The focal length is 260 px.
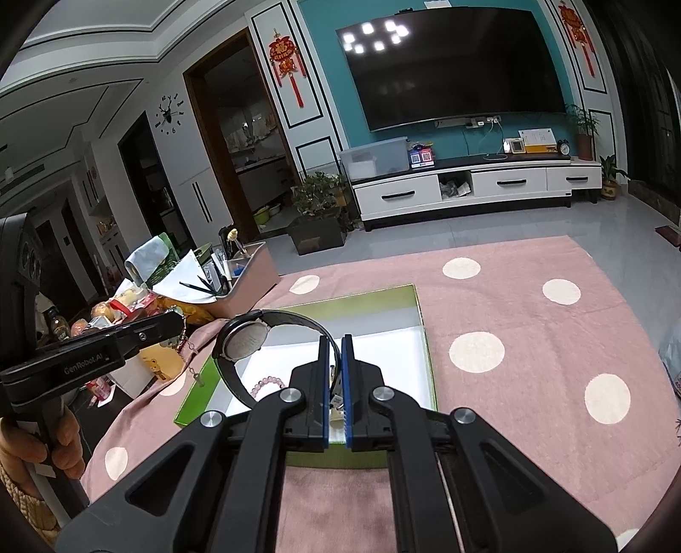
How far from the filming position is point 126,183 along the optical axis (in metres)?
2.67

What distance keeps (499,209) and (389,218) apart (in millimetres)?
826

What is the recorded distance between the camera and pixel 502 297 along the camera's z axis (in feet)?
1.12

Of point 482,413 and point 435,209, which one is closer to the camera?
point 482,413

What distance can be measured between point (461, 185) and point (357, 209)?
83.8cm

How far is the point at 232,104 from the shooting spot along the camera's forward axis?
3.30 meters

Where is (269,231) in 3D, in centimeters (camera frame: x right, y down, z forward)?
(-75.6, -50.1, 284.8)

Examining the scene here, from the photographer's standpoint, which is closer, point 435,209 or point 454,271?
point 454,271

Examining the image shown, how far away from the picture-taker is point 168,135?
220.5cm

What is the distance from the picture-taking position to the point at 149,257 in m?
0.57

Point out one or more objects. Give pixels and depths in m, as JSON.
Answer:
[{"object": "watch", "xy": [245, 340], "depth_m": 0.135}]

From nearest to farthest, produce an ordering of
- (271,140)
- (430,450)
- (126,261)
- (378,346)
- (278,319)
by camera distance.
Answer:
(430,450) → (278,319) → (378,346) → (126,261) → (271,140)

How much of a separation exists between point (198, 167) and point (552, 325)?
301.2 centimetres

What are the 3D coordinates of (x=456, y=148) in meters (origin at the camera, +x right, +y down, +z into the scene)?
(0.922, -0.983, 1.687)

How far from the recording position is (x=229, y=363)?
0.13 m

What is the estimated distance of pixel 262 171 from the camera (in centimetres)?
330.0

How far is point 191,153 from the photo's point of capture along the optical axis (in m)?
2.28

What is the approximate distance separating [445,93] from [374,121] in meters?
0.59
